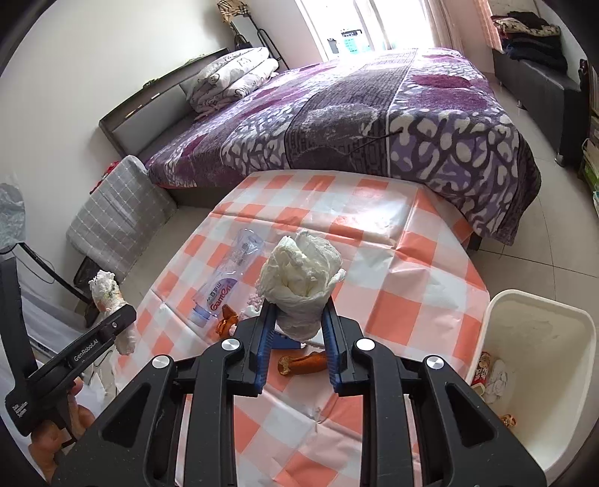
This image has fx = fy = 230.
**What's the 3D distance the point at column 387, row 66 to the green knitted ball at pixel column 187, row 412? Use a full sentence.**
This image doesn't seem to have a green knitted ball in it.

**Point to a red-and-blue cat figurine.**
I can't find the red-and-blue cat figurine in this picture.

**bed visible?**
Yes.

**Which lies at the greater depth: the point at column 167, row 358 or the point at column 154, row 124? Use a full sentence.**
Of the point at column 167, row 358 and the point at column 154, row 124, the more remote from the camera is the point at column 154, row 124.

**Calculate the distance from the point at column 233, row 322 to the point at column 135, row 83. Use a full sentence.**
The point at column 135, row 83 lies at a distance from the point at column 233, row 322 of about 2114 millimeters.

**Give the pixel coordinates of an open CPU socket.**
I can't see the open CPU socket here.

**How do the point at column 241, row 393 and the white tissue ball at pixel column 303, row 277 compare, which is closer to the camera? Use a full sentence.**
Measured from the camera, the closer of the point at column 241, row 393 and the white tissue ball at pixel column 303, row 277 is the point at column 241, row 393.

